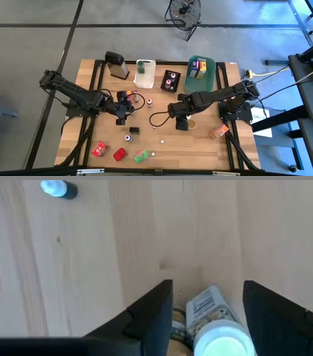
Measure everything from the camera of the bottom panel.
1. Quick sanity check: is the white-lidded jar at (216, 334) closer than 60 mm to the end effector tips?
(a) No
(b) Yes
(a) No
